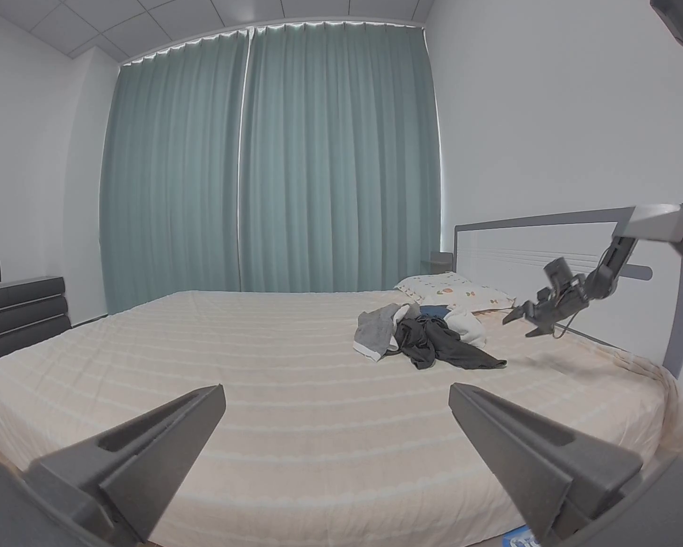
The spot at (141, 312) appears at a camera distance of 1.047 meters.
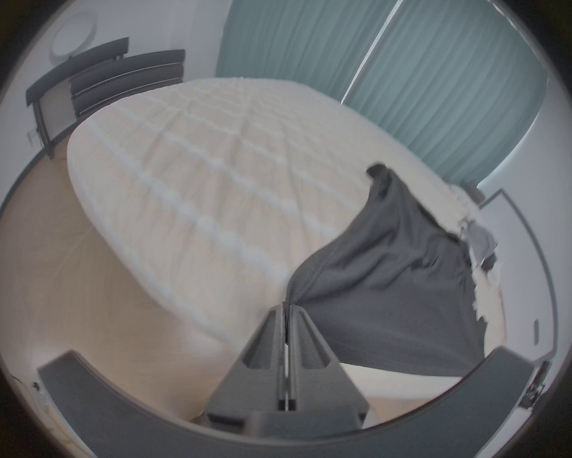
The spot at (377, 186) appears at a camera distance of 0.258 meters.
